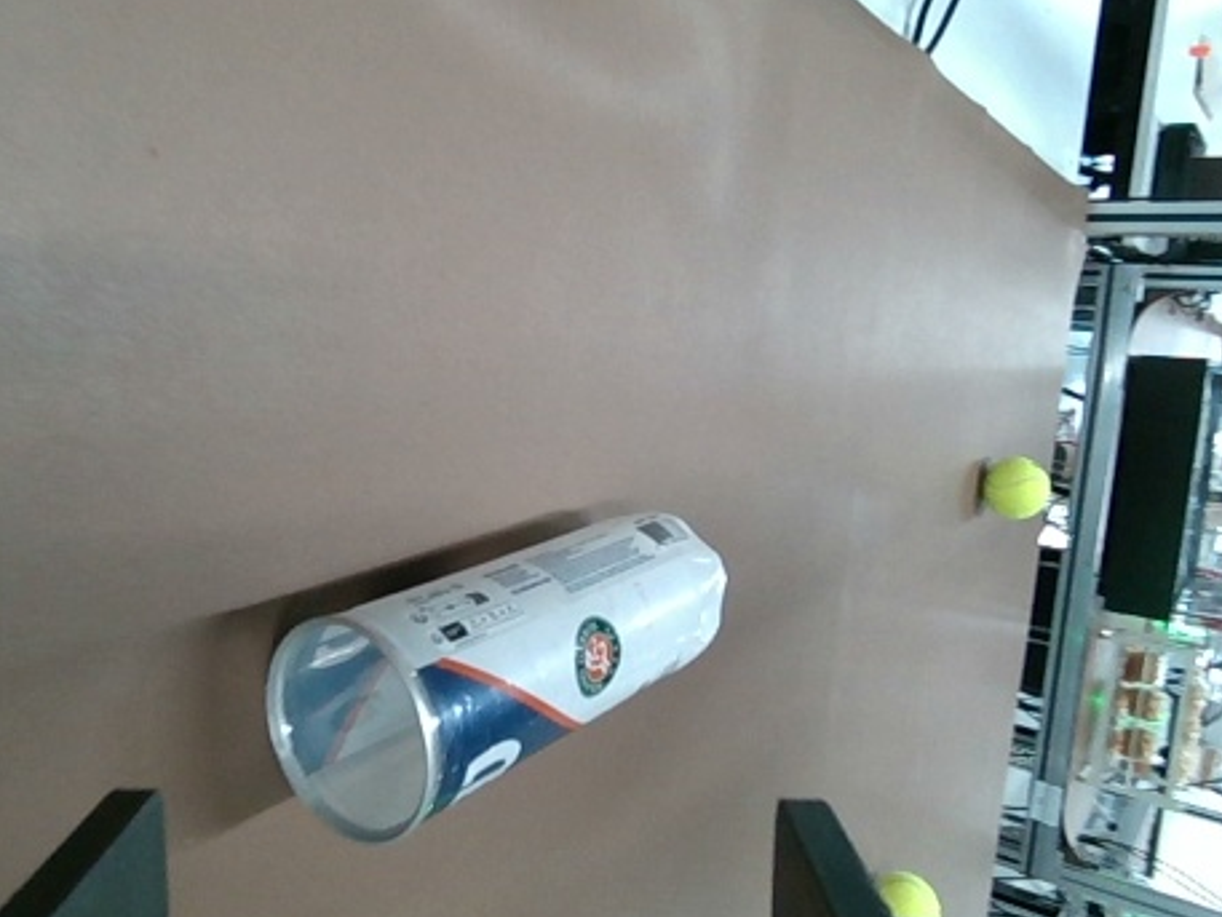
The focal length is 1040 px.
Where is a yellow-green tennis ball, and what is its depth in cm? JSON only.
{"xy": [1017, 487], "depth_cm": 112.2}
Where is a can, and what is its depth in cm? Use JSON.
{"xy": [410, 696], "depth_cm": 33.4}
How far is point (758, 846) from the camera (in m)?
0.737
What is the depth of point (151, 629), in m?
0.316
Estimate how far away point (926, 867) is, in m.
1.159
